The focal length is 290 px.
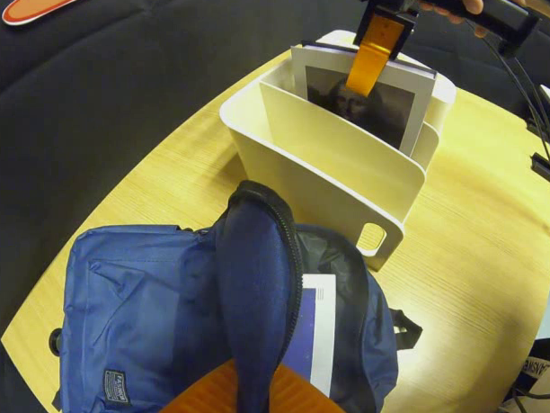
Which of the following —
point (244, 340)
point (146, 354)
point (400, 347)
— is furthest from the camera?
point (400, 347)

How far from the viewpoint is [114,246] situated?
0.323 metres

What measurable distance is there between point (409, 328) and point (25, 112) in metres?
0.588

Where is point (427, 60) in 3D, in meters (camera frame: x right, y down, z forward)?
(0.475, -0.523, 0.690)

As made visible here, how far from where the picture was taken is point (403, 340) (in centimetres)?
31.8

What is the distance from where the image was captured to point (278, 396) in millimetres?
91

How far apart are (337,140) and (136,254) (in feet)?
1.000

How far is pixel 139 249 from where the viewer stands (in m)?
0.328

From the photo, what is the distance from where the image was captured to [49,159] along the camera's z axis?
12.46 inches

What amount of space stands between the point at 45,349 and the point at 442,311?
68.2 centimetres

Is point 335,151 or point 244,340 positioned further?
point 335,151

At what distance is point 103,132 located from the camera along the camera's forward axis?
38.7 centimetres

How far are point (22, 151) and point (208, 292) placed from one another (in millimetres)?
326

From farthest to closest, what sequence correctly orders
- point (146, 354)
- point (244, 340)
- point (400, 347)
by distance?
point (400, 347) > point (146, 354) > point (244, 340)

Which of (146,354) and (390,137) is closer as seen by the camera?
(146,354)

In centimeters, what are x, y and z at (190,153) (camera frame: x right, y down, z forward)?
(-16.4, -12.2, 54.4)

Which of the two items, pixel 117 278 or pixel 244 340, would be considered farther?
pixel 117 278

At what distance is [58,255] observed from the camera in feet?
1.404

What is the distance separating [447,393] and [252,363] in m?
0.389

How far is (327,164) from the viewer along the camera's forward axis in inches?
16.43

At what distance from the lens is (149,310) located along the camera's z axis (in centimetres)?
29.1

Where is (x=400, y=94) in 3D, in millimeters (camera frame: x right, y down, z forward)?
(144, -147, 285)

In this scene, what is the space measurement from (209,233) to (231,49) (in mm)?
481
